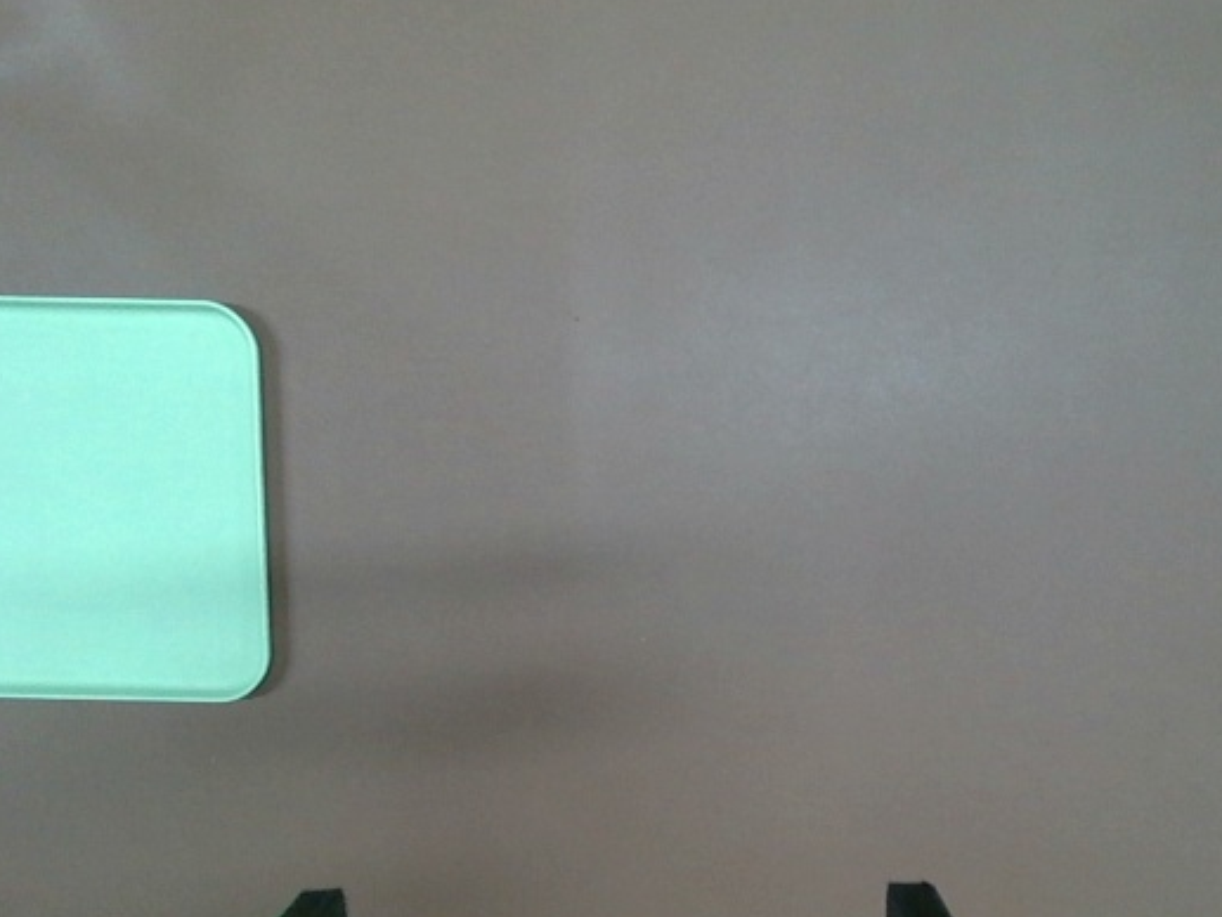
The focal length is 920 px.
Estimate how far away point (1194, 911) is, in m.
0.646
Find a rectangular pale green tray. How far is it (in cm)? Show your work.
Pixel: (93, 563)
Endpoints: (93, 301), (93, 696)
Apparent size = 696 - 301 = 395 px
Real size ≈ 26.5 cm
Distance = focal length · real size / apparent size = 920 · 26.5 / 395 = 61.7 cm
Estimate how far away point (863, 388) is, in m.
0.598
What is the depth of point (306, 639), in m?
0.623
